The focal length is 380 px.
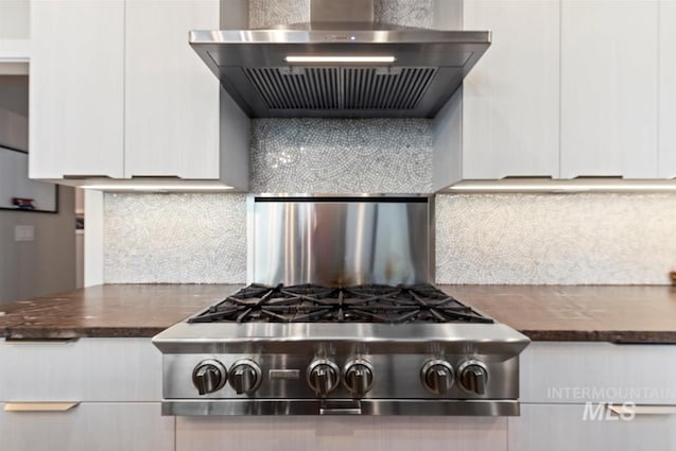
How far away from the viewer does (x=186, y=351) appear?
94 centimetres

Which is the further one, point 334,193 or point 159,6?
point 334,193

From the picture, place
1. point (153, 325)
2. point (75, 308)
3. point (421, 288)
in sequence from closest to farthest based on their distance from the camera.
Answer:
point (153, 325) < point (75, 308) < point (421, 288)

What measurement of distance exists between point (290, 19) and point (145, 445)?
5.45 ft

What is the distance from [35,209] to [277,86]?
2814 mm

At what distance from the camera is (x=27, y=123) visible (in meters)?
3.01

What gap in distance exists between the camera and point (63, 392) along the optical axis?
102 cm

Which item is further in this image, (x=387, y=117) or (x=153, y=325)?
(x=387, y=117)

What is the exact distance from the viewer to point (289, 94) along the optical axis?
1451 millimetres

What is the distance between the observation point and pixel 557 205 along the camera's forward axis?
5.49 ft

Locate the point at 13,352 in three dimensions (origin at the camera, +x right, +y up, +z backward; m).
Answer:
(-0.88, -0.34, -1.02)

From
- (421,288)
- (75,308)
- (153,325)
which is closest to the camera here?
(153,325)

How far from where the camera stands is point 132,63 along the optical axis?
134 centimetres

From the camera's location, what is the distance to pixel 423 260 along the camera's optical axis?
1684 mm

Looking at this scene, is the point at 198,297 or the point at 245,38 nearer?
the point at 245,38

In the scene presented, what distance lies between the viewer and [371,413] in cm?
95

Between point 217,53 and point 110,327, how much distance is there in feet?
2.75

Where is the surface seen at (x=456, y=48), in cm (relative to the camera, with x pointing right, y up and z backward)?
(35, 52, -112)

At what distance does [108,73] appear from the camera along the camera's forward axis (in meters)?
1.34

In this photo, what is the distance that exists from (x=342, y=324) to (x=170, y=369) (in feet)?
1.49

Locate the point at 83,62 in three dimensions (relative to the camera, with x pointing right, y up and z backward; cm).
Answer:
(-90, 58, -134)

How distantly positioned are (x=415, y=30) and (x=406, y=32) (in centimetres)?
6

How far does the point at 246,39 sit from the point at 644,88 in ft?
4.47
